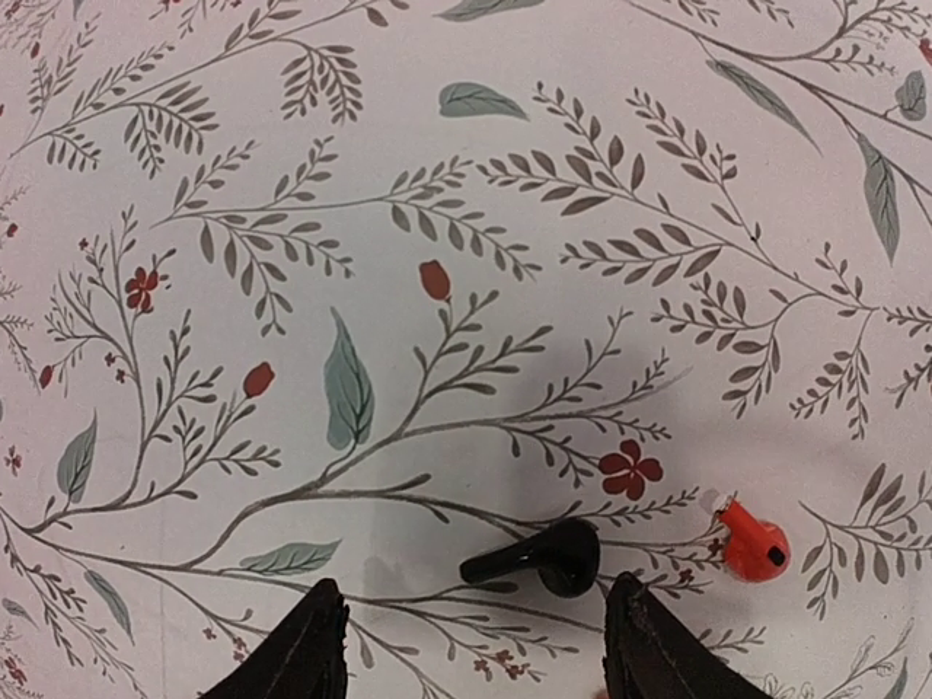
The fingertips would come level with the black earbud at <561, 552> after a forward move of 1.0 centimeters.
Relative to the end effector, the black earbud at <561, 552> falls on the right.
